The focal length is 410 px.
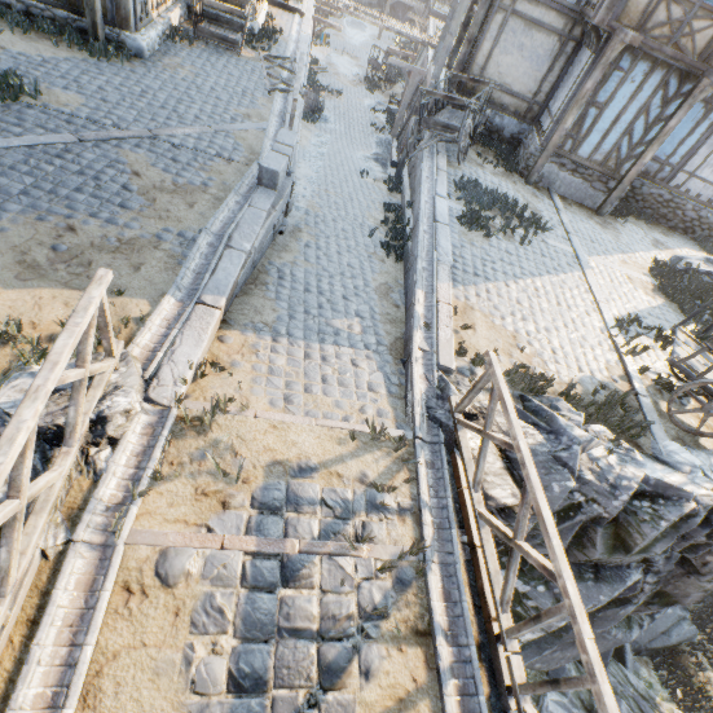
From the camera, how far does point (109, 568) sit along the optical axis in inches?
133

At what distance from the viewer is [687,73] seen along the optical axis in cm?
1161

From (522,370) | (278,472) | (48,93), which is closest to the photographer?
(278,472)

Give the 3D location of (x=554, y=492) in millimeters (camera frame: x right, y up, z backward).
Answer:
(2716, -1877, -5613)

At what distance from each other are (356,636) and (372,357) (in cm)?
392

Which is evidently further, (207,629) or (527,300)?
(527,300)

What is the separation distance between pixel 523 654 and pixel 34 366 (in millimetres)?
10983

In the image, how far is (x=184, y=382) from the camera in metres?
4.82

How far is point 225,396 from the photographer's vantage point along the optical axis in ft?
15.2

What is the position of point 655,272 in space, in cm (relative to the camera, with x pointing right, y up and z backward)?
(835, 232, -1178)

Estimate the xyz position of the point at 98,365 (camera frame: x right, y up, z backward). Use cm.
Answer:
(-257, -10, -411)

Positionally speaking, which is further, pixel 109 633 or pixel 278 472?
pixel 278 472

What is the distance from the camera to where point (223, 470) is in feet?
13.6

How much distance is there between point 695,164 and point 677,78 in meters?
3.79

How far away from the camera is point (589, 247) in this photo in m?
11.9

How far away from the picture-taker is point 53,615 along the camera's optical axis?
308cm

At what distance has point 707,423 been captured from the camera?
7855mm

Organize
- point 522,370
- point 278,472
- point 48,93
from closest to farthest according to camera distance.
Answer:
point 278,472 < point 522,370 < point 48,93

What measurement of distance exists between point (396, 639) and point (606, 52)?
47.0 ft

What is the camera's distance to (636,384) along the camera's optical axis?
7.88 meters

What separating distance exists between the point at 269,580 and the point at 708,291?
44.0 ft

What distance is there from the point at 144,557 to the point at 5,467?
146 cm

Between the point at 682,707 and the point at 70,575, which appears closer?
the point at 70,575
